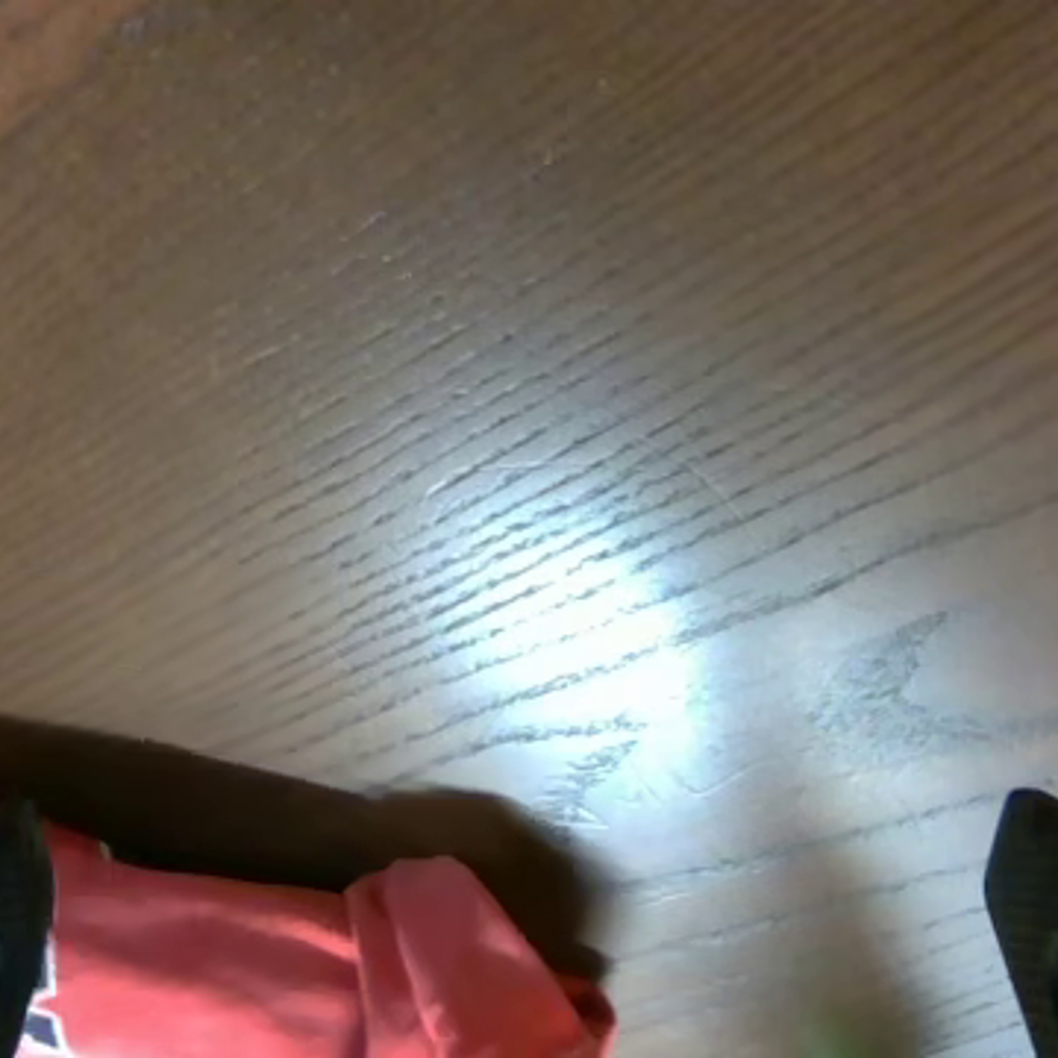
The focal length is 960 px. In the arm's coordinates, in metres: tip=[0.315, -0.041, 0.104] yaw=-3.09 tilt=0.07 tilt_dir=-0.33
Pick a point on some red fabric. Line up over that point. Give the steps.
Red fabric: at (204, 965)
Where the gripper would land: (550, 472)
Error right in the image: about -0.080 m
Error up in the image: about -0.117 m
Image right, in the arm's axes = (cos(yaw), sin(yaw)) = (cos(-3.09), sin(-3.09)) = (-0.999, -0.052)
Image up, in the arm's axes = (-sin(yaw), cos(yaw)) = (0.052, -0.999)
Move = error right * image right + error up * image up = -0.080 * (-0.999, -0.052) + (-0.117) * (0.052, -0.999) = (0.074, 0.121) m
Target = tip + move = (0.315, -0.041) + (0.074, 0.121) = (0.389, 0.080) m
Distance to move = sqrt(0.074^2 + 0.121^2) = 0.142 m
Lined up already (within 0.02 m)? 0.142 >= 0.02, so no
